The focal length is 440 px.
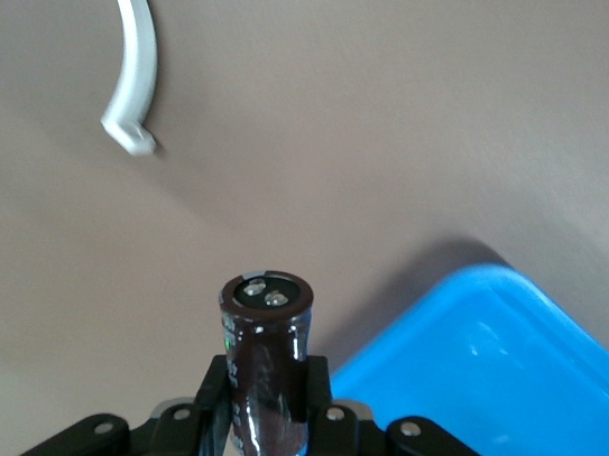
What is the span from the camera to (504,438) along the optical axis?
0.34m

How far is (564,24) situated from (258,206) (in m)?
0.21

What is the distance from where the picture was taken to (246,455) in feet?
0.48

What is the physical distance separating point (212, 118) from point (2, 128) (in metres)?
0.16

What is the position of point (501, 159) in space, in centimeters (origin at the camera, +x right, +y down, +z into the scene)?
(12.3, -4.3, 27.3)

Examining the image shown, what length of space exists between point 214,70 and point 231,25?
0.095 feet

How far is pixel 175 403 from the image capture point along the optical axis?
0.398ft

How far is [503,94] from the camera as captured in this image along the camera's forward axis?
0.857 feet

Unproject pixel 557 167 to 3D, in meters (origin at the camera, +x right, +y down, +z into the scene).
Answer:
(0.157, -0.037, 0.270)

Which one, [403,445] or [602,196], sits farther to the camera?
[602,196]

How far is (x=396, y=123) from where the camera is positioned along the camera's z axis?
0.900 ft

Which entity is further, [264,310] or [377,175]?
[377,175]

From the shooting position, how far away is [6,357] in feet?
1.23

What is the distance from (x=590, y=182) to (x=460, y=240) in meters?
0.08

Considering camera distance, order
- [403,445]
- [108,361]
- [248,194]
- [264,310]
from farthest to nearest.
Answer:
[108,361]
[248,194]
[264,310]
[403,445]

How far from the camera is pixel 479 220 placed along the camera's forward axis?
0.940 feet

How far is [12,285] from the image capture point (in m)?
0.35

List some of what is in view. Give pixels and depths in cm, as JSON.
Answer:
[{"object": "electrolytic capacitor", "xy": [267, 345], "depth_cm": 12.9}]
